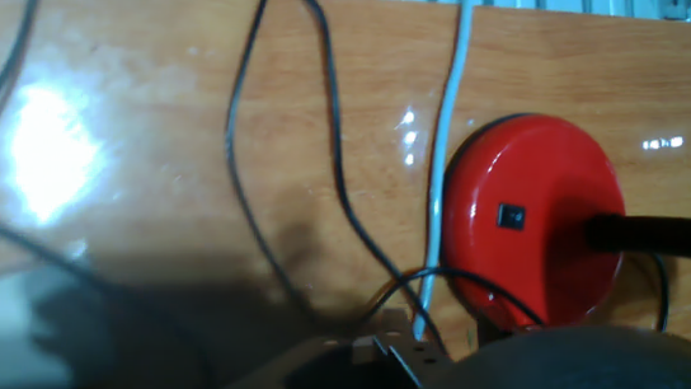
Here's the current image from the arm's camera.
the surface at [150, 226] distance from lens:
28.3cm.
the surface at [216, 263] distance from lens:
29.7cm.
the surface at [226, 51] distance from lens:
30.1cm.
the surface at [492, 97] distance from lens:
37.6cm.
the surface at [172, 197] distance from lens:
28.8cm.
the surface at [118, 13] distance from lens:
27.9cm.
